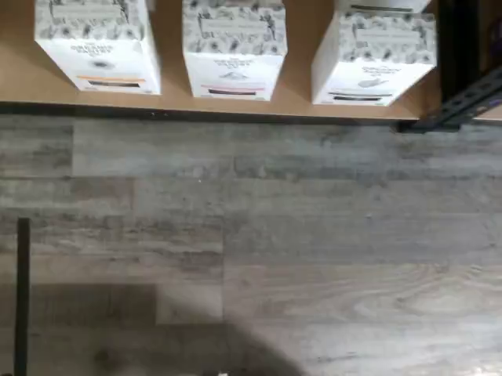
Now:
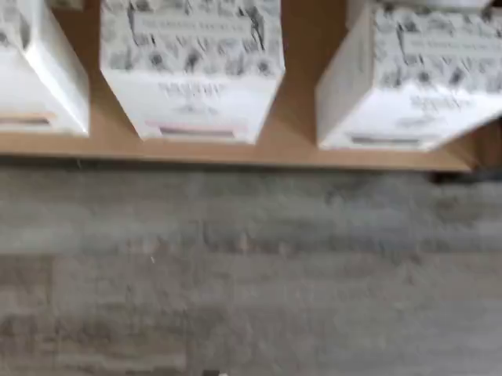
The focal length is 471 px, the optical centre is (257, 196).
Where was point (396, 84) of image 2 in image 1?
[351, 59]
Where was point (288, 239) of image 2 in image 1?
[292, 169]
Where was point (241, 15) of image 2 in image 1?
[262, 20]
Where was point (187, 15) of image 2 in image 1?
[231, 20]
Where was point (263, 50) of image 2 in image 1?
[274, 40]
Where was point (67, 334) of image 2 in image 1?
[144, 229]
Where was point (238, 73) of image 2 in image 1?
[260, 53]
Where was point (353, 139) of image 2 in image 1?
[334, 97]
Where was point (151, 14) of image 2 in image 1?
[212, 20]
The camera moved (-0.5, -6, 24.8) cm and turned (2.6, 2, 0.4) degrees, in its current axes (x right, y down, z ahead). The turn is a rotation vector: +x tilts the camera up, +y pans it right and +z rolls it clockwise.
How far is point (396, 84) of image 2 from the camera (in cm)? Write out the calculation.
Match in image 1: (351, 59)
Lens distortion: small
With the camera's turn undone = (351, 59) rotated by (-2.6, -2, -0.4) degrees = (332, 82)
Parallax in x = 332 - 396 = -64 px
Pixels from centre = 332 - 257 = 75 px
Depth = (focal length * move right - pixels from centre * move ahead) / parallax = (471 * (-0.5) - 75 * 24.8) / (-64) = (-235.5 - 1860) / (-64) = -2095.5 / (-64) = 32.7 cm
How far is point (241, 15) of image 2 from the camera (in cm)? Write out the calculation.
Match in image 1: (262, 20)
Lens distortion: small
With the camera's turn undone = (262, 20) rotated by (-2.6, -2, -0.4) degrees = (244, 44)
Parallax in y = 44 - 15 = 29 px
Pixels from centre = 44 - 196 = -152 px
Depth = (focal length * move down - pixels from centre * move ahead) / parallax = (471 * (-6) - (-152) * 24.8) / 29 = (-2826 - (-3769.6)) / 29 = 943.6 / 29 = 32.5 cm
